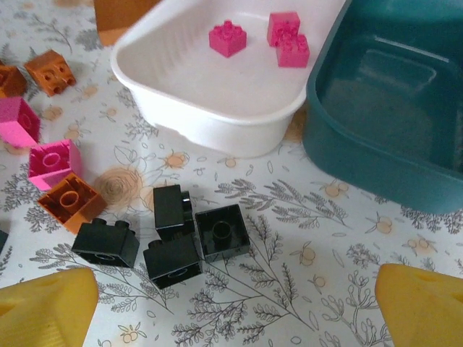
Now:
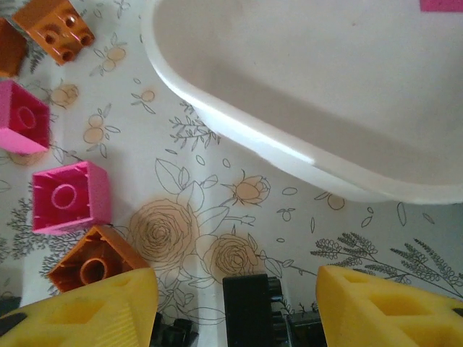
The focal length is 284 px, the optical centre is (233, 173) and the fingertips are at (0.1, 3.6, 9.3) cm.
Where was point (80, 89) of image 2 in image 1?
[64, 109]
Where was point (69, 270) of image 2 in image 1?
[52, 199]
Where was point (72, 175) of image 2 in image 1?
[58, 147]
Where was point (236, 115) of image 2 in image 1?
[158, 94]
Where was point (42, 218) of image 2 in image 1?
[35, 171]
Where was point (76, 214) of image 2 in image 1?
[59, 167]
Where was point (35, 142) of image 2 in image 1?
[31, 137]
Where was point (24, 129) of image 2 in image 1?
[25, 128]
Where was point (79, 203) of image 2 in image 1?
[61, 162]
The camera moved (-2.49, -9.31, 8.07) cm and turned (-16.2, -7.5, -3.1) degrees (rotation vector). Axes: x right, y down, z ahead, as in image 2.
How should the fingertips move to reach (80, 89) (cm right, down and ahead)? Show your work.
Same point in image 1: (64, 109)
Lens distortion: small
Corrected for the turn = (64, 109) rotated by (16.2, 7.5, 3.1) degrees = (101, 15)
Disparity in y = 15 - 89 = -74 px
Pixels from centre = 15 - 173 = -158 px
Depth = (focal length × move down - pixels from centre × move ahead) / disparity = (284 × (-9.31) - (-158) × 8.07) / (-74) = (-2644.04 - (-1275.06)) / (-74) = -1368.98 / (-74) = 18.5 cm
Right of the camera ≈ -10.2 cm
Down from the camera ≈ -5.5 cm
From the fingertips = (right, down, depth) - fingertips = (-10.2, -5.5, 18.5) - (0.1, 3.6, 9.3) = (-10.3, -9.1, 9.2) cm
Between the fingers? no
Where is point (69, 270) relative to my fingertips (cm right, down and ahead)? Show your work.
Same point in image 1: (52, 199)
Lens distortion: small
Corrected for the turn = (52, 199) rotated by (16.2, 7.5, 3.1) degrees = (99, 110)
Disparity in y = 110 - 270 = -160 px
Pixels from centre = 110 - 173 = -63 px
Depth = (focal length × move down - pixels from centre × move ahead) / disparity = (284 × (-9.31) - (-63) × 8.07) / (-160) = (-2644.04 - (-508.41)) / (-160) = -2135.63 / (-160) = 13.3 cm
Right of the camera = (x - centre x) × depth / focal length = (69 - 233) × 13.3 / 284 = -7.7 cm
Down from the camera = (y - centre y) × depth / focal length = (270 - 173) × 13.3 / 284 = 4.5 cm
From the fingertips = (right, down, depth) - fingertips = (-7.7, 4.5, 13.3) - (0.1, 3.6, 9.3) = (-7.8, 0.9, 4.0) cm
Between the fingers? no
